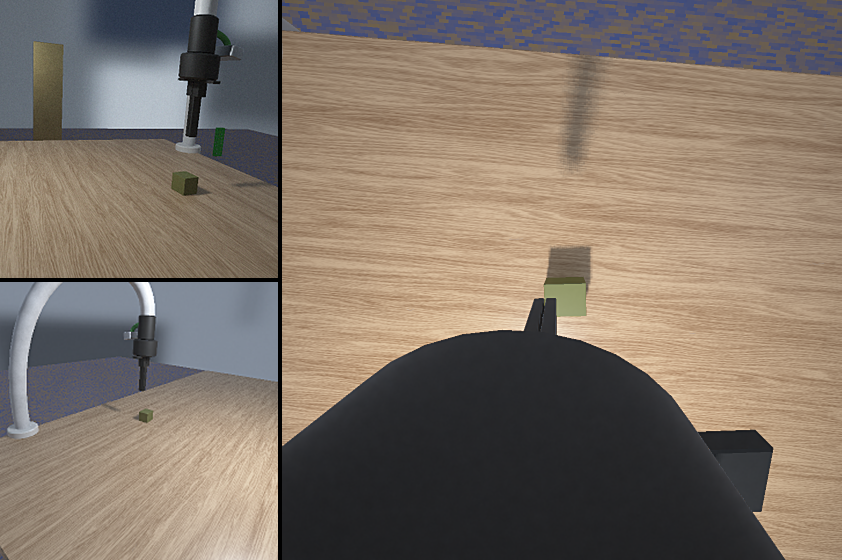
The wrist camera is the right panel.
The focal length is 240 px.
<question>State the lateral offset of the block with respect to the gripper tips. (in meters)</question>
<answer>right 0.019 m</answer>
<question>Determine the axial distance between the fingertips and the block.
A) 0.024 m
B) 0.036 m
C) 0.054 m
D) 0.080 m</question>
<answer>D</answer>
